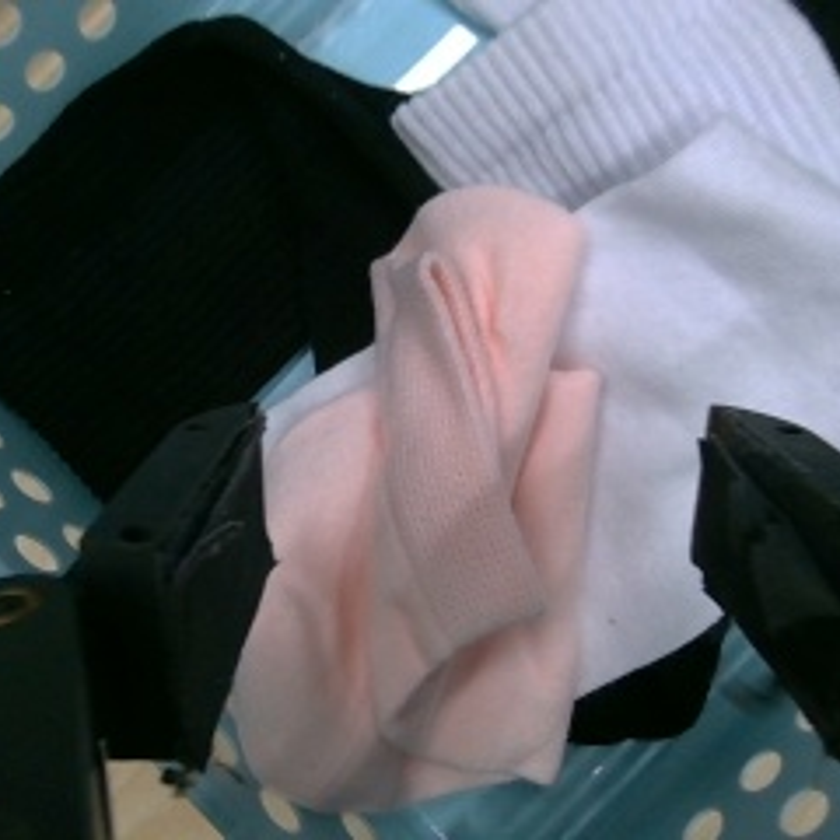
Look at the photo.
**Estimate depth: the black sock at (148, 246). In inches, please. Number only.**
6.4

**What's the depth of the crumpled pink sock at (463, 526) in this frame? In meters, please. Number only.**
0.126

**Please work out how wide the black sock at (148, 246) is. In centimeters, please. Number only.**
9.8

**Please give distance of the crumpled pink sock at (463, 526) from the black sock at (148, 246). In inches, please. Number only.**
3.7

